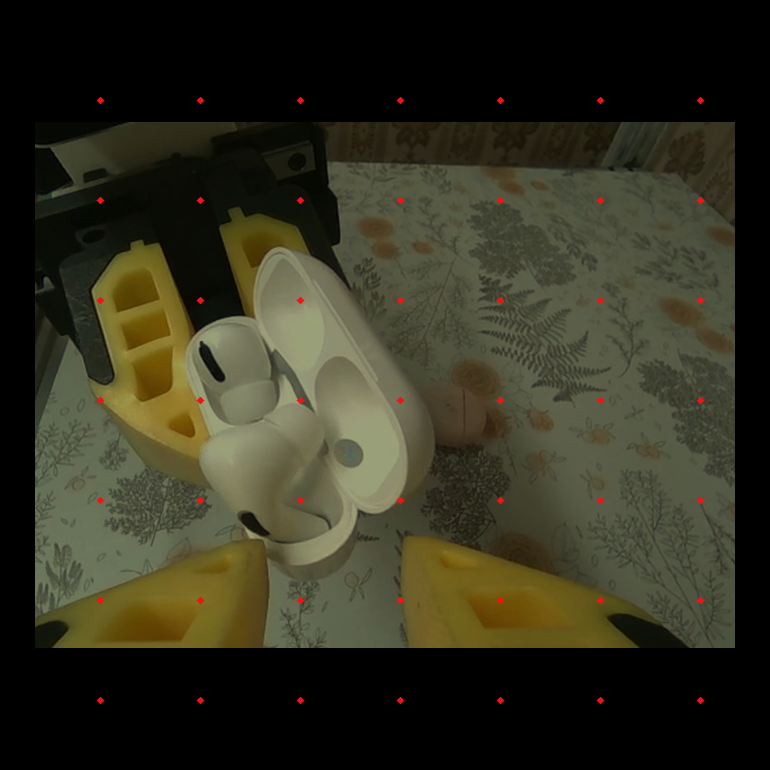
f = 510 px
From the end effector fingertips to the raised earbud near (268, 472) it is 2.1 centimeters.
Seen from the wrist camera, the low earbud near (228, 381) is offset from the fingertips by 2.2 centimeters to the left.
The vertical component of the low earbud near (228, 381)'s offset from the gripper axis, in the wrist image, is 2.5 centimeters up.
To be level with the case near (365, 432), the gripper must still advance 0.9 centimeters.
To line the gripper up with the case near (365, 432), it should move 0.5 centimeters to the right and 2.2 centimeters up.
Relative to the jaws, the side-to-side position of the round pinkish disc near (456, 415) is 8.8 centimeters to the right.
